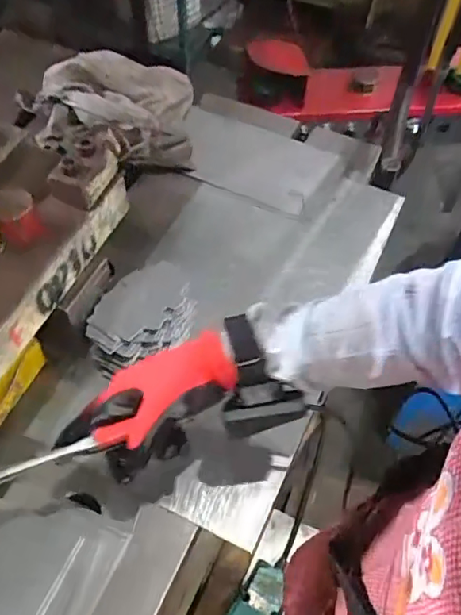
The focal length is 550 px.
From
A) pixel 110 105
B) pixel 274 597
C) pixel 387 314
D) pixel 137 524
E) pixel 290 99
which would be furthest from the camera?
pixel 290 99

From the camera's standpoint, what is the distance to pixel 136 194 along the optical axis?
0.705 meters

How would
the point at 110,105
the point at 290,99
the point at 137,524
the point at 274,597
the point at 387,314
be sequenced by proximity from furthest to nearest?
1. the point at 290,99
2. the point at 274,597
3. the point at 110,105
4. the point at 137,524
5. the point at 387,314

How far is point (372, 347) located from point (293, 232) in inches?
13.09

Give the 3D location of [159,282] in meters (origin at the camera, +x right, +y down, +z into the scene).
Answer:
(-0.082, -0.029, 0.634)

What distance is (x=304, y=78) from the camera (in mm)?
1205

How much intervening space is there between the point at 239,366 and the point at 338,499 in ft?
3.352

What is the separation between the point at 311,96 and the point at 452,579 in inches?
46.94

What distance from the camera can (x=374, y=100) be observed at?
1.277 m

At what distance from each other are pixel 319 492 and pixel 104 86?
102.9 cm

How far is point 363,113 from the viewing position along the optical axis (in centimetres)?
130.6

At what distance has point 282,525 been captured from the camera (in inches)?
51.71

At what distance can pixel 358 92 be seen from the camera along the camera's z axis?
1259 millimetres

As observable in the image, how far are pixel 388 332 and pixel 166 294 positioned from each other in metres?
0.300

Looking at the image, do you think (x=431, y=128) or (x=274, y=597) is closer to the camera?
(x=274, y=597)

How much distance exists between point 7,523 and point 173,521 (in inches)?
5.83

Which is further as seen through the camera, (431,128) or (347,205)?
(431,128)

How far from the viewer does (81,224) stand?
0.558 m

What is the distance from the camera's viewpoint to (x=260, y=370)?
45.1 centimetres

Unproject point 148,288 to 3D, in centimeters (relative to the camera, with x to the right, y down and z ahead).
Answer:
(-9.4, -2.1, 63.4)

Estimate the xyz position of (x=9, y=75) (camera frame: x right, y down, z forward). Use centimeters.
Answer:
(-35.5, -37.1, 89.9)

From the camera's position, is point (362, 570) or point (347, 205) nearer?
point (362, 570)

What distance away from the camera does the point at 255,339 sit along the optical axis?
456 millimetres
